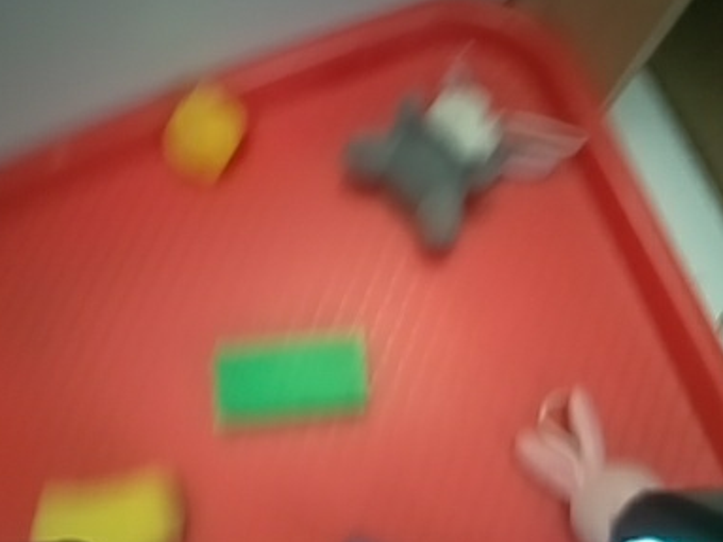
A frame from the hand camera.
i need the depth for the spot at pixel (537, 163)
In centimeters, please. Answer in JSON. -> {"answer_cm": 28.3}
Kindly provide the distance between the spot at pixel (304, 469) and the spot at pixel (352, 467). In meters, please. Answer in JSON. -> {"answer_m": 0.020}
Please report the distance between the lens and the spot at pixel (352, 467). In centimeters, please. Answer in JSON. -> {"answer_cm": 25.4}
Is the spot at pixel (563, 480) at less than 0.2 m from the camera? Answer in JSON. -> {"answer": false}
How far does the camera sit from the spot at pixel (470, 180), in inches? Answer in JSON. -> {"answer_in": 10.3}
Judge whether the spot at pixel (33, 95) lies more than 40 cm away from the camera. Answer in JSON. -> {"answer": false}
